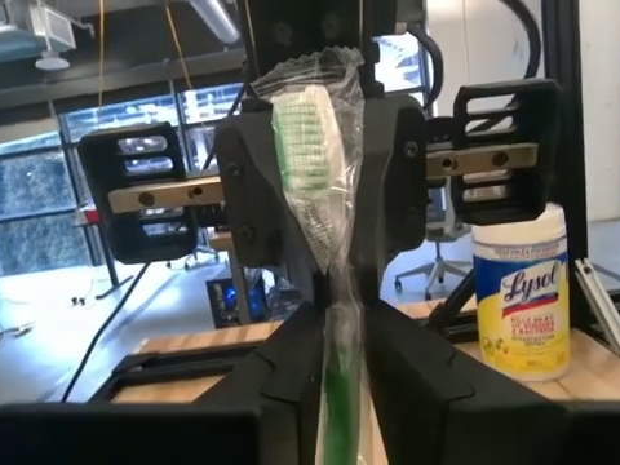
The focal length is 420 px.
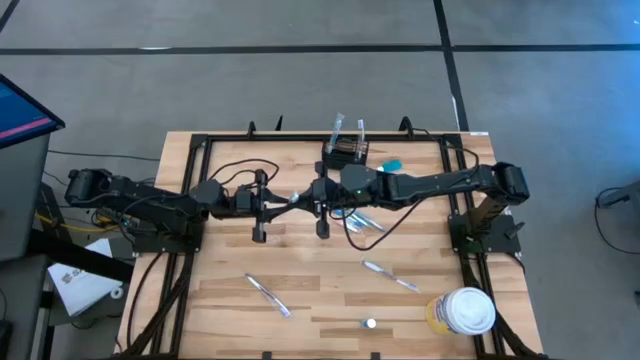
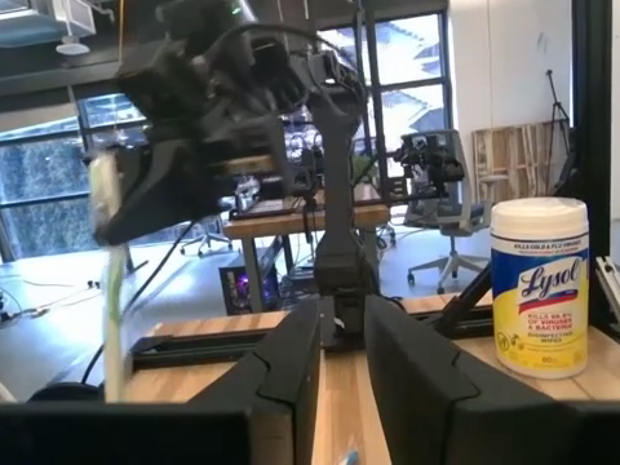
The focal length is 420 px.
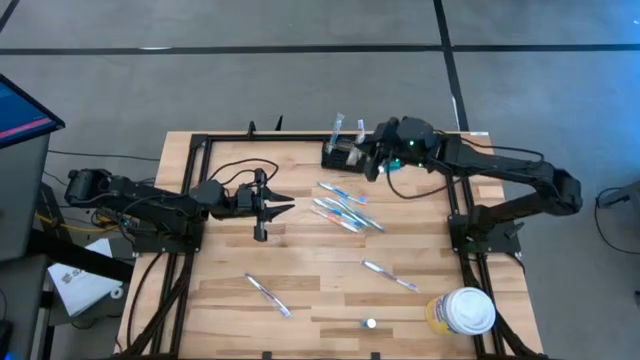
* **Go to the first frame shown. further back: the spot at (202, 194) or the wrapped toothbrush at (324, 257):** the spot at (202, 194)
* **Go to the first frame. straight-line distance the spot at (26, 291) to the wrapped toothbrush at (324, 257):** 5.4 meters
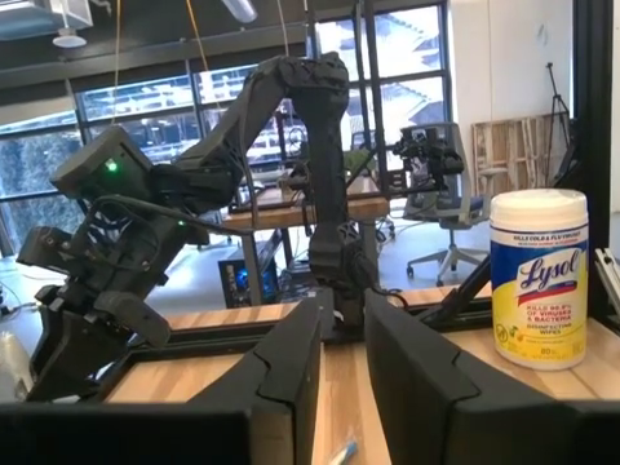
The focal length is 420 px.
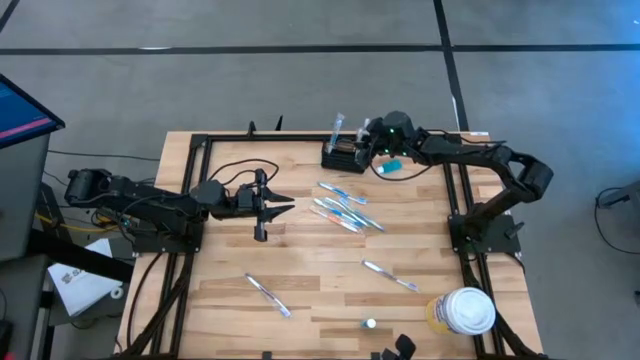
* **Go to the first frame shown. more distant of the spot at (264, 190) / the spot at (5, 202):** the spot at (5, 202)
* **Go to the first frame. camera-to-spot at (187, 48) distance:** 4.5 meters
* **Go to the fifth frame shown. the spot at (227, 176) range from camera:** 0.5 meters
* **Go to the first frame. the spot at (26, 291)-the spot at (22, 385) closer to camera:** the spot at (22, 385)
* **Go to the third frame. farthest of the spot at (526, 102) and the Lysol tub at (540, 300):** the spot at (526, 102)
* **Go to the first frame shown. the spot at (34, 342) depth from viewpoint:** 3.3 meters
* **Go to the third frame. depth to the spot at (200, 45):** 0.3 meters
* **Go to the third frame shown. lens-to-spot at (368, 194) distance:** 2.2 meters
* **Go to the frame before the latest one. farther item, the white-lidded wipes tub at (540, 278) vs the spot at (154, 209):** the white-lidded wipes tub at (540, 278)
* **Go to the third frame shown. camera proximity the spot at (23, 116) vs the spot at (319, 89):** the spot at (319, 89)
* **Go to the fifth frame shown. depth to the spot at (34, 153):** 4.7 meters
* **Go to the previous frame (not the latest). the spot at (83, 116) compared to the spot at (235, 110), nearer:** the spot at (235, 110)
